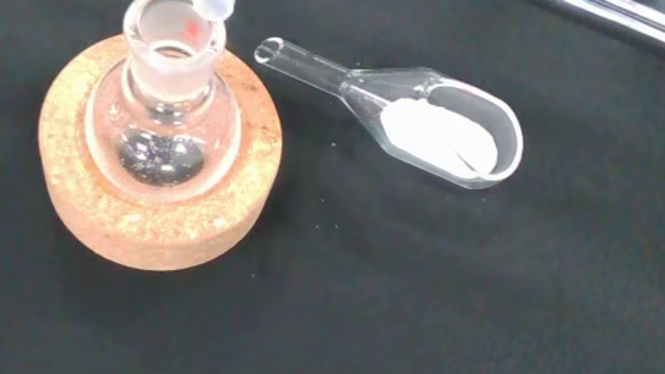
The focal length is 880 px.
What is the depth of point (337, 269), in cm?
31.7
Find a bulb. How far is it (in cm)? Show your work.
Pixel: (161, 153)
Edge pixels: (88, 104), (229, 87)
Apparent span = √((229 − 88)² + (104 − 87)²) = 142 px
Physical span ≈ 4.5 cm
Depth = focal length × physical span ÷ apparent span = 880 × 4.5 ÷ 142 = 27.9 cm
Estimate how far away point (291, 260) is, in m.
0.314
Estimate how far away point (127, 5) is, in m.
0.337
